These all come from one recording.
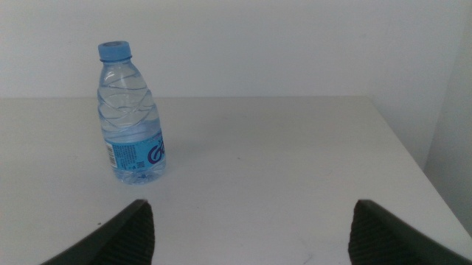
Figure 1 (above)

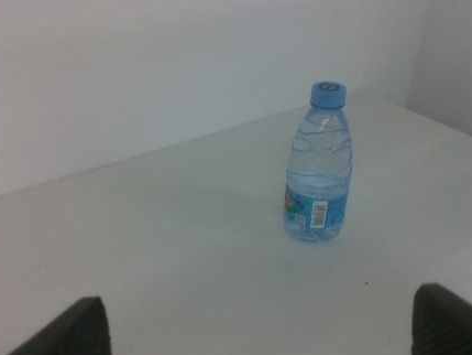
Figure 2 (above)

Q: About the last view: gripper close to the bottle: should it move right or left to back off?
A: left
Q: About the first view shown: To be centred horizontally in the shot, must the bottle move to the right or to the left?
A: right
